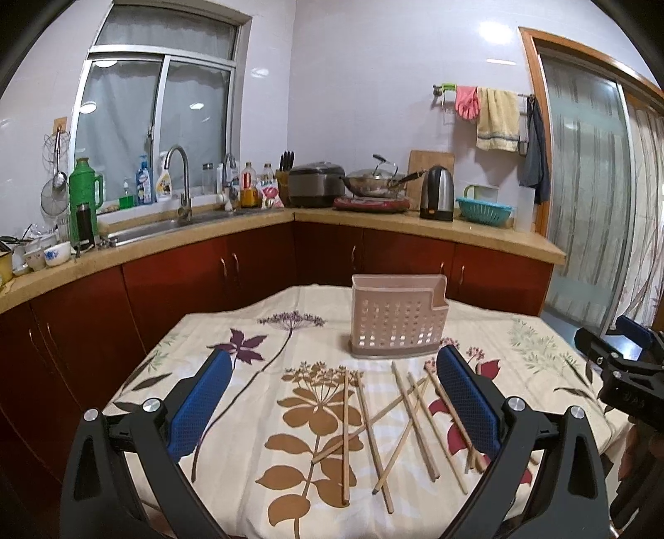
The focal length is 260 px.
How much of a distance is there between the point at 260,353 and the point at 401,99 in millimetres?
1514

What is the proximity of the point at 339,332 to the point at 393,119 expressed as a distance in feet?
4.37

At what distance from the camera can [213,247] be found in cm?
82.8

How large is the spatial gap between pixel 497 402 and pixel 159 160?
5.263ft

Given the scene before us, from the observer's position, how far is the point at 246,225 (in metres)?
0.93

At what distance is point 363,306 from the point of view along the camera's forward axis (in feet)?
1.42

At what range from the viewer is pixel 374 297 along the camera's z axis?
0.42 meters

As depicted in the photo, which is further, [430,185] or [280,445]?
[430,185]

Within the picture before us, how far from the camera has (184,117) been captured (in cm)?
114.1

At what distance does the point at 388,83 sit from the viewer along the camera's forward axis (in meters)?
1.20

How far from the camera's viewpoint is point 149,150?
1.02 metres

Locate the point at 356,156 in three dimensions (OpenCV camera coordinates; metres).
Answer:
(0.142, -0.778, 1.476)

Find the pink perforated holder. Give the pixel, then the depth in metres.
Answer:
(396, 321), 0.442 metres

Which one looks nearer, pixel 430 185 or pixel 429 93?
pixel 430 185

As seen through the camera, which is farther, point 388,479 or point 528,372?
point 528,372

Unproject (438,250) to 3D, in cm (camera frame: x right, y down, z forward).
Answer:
(36.6, -10.1, 84.0)

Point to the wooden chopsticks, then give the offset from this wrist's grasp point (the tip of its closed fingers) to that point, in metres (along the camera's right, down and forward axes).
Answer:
(409, 419), offset (0.113, 0.176, 0.197)

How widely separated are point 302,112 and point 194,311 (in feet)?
5.16

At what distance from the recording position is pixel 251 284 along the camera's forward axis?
101.4 centimetres
